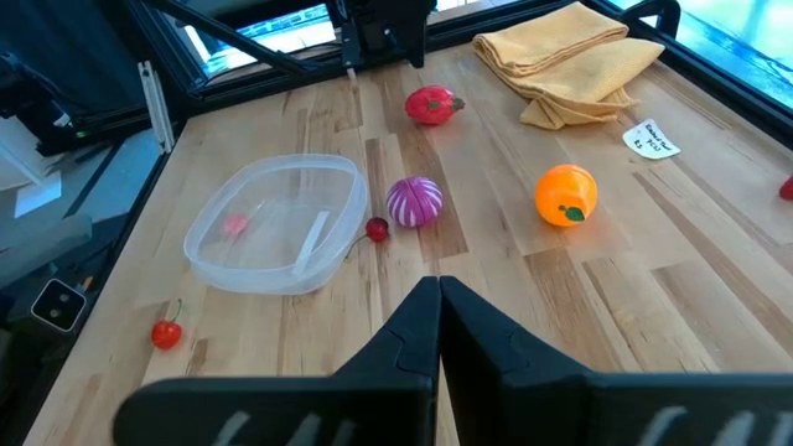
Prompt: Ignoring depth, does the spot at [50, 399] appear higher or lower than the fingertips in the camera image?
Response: In the camera image, the spot at [50, 399] appears lower than the fingertips.

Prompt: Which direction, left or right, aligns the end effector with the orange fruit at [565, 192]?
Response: right

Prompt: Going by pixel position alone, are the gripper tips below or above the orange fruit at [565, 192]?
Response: In the frame, the gripper tips are below the orange fruit at [565, 192].

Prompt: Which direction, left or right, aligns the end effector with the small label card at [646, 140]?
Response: right

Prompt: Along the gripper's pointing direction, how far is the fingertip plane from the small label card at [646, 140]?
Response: I'd say 34.3 cm.

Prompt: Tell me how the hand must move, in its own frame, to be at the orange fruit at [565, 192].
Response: The gripper should go 13.0 cm to the right, 4.2 cm down and 24.3 cm forward.

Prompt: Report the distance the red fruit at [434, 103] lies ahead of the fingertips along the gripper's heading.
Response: Roughly 44.3 cm ahead of the tips.

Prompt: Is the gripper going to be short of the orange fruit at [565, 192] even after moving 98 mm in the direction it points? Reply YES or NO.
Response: YES

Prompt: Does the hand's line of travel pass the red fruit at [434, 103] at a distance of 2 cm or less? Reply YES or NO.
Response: NO

